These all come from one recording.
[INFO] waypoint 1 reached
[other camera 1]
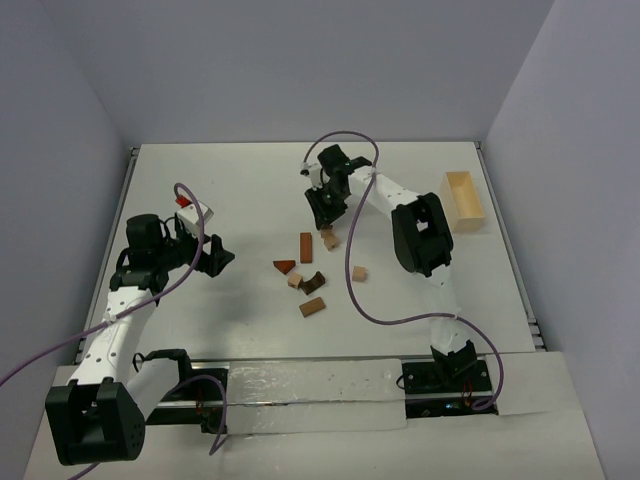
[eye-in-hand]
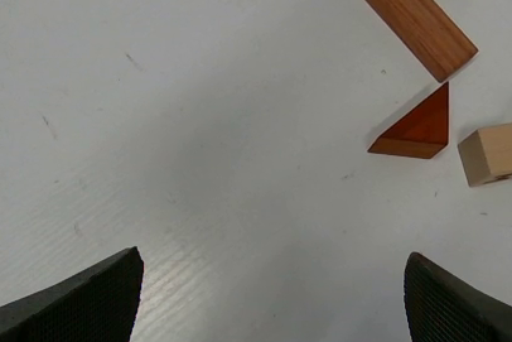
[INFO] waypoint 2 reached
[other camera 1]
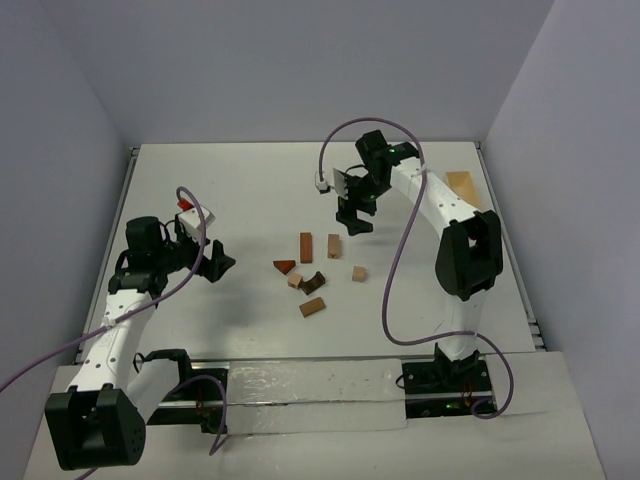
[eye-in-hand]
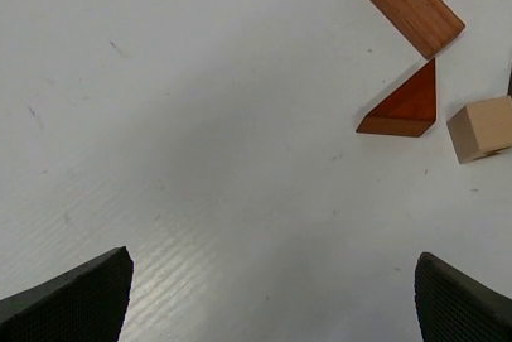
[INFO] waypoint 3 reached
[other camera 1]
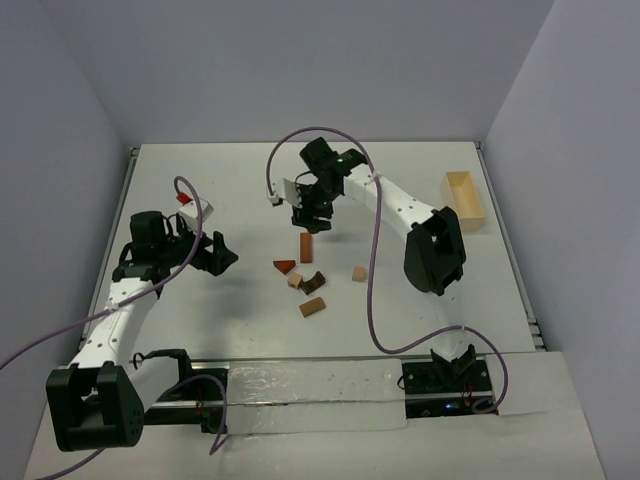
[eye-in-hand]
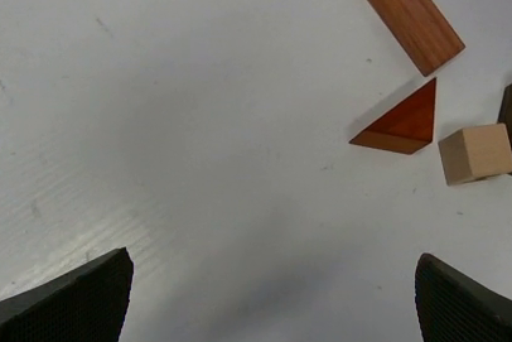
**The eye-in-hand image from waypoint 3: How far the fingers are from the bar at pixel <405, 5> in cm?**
Approximately 22.9 centimetres.

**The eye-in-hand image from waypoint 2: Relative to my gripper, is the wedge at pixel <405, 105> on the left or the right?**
Right for the wedge at pixel <405, 105>.

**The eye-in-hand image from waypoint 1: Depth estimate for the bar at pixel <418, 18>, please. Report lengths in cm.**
32.1 centimetres, roughly.

